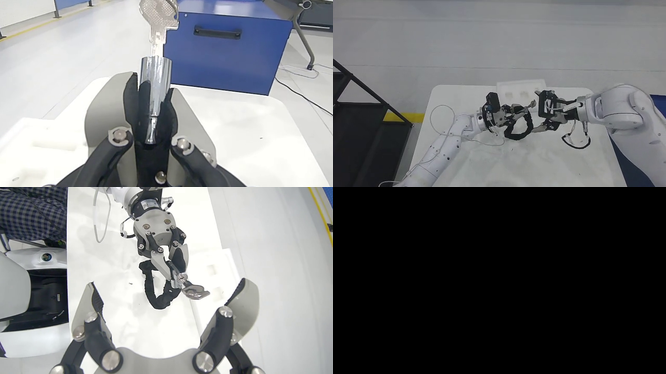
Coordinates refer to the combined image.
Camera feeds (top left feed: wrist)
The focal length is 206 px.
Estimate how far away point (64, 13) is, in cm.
448.1
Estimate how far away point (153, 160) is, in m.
0.105
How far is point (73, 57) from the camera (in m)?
2.388
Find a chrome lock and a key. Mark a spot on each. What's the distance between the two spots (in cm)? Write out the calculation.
Chrome lock: pixel (153, 86), depth ~ 11.2 cm
Key: pixel (158, 10), depth ~ 12.4 cm
Difference across the image ~ 4.7 cm
Depth difference = 12.4 - 11.2 = 1.2 cm
Straight-line distance = sqrt(difference across the image**2 + depth difference**2) = sqrt(4.7**2 + 1.2**2) = 4.9 cm
